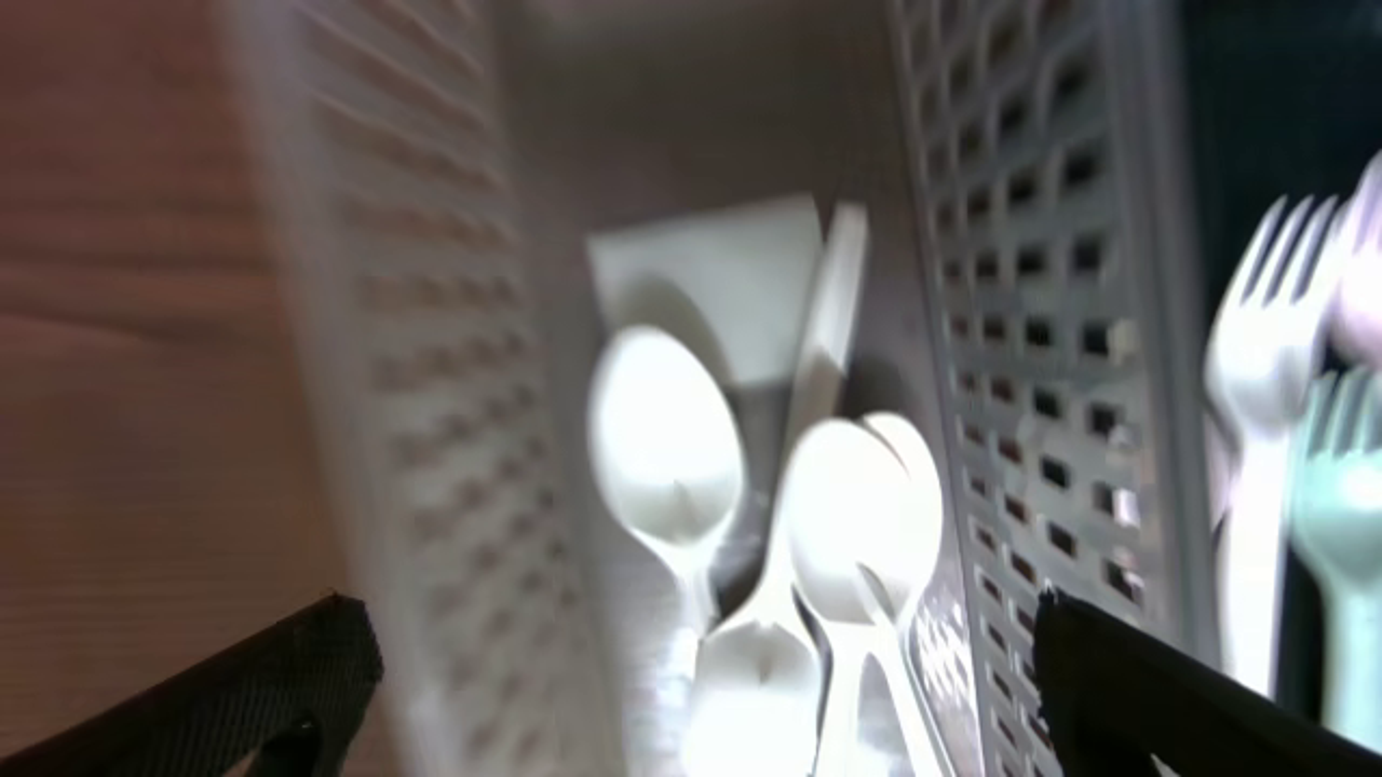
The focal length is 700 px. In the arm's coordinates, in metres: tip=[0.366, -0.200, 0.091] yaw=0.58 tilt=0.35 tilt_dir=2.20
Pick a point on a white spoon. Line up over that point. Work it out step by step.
White spoon: at (664, 434)
Where the gripper would land: (699, 472)
Error right in the picture ≈ -0.010 m
Error up in the picture ≈ 0.011 m
Picture right, in the arm's axes = (cos(yaw), sin(yaw)) = (cos(0.58), sin(0.58)) = (0.836, 0.548)
Picture up, in the arm's axes = (-sin(yaw), cos(yaw)) = (-0.548, 0.836)
Move = error right × picture right + error up × picture up = -0.010 × (0.836, 0.548) + 0.011 × (-0.548, 0.836) = (-0.014, 0.004) m
New position = tip + move = (0.366, -0.200) + (-0.014, 0.004) = (0.352, -0.196) m
Distance to move = √((-0.014)² + 0.004²) = 0.015 m
Already lined up (within 0.02 m)? 0.015 < 0.02, so yes
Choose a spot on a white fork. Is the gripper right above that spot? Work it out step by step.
White fork: at (1264, 355)
Where the gripper would land: (699, 472)
Error right in the picture ≈ 0.143 m
Error up in the picture ≈ 0.036 m
Picture right, in the arm's axes = (cos(yaw), sin(yaw)) = (cos(0.58), sin(0.58)) = (0.836, 0.548)
Picture up, in the arm's axes = (-sin(yaw), cos(yaw)) = (-0.548, 0.836)
Move = error right × picture right + error up × picture up = 0.143 × (0.836, 0.548) + 0.036 × (-0.548, 0.836) = (0.100, 0.108) m
New position = tip + move = (0.366, -0.200) + (0.100, 0.108) = (0.466, -0.092) m
Distance to move = √(0.100² + 0.108²) = 0.147 m
Lined up (within 0.02 m)? 0.147 ≥ 0.02, so no
